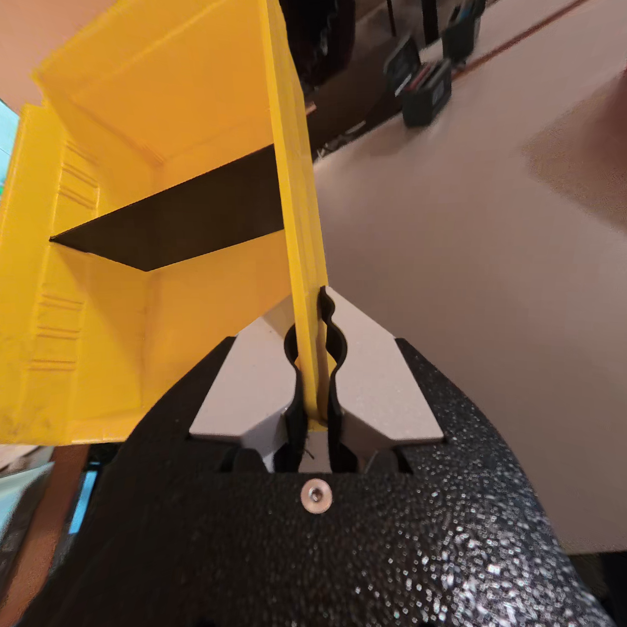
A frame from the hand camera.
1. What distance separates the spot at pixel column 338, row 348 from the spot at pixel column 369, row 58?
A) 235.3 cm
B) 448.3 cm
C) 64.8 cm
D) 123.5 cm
C) 64.8 cm
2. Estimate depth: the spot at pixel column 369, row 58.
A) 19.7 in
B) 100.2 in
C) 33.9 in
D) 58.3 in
A) 19.7 in
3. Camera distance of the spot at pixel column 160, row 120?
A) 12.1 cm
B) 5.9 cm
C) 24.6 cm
C) 24.6 cm
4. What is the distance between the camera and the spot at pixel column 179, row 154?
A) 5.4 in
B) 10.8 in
B) 10.8 in
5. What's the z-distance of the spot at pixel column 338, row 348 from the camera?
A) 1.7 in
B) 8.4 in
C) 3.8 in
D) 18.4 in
C) 3.8 in
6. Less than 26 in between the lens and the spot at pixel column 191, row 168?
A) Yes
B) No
A) Yes
